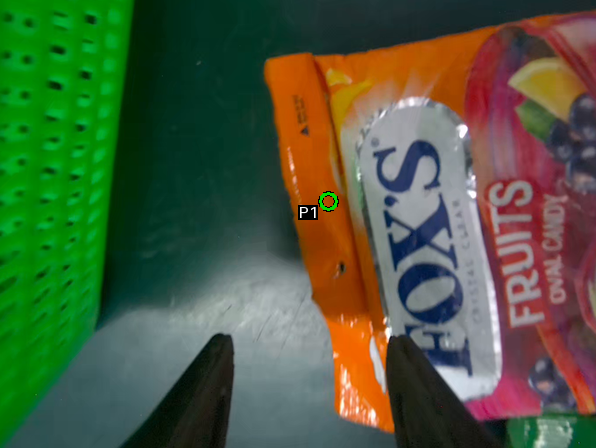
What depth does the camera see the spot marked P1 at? approx. 97 millimeters
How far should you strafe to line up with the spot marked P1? right 6 millimeters
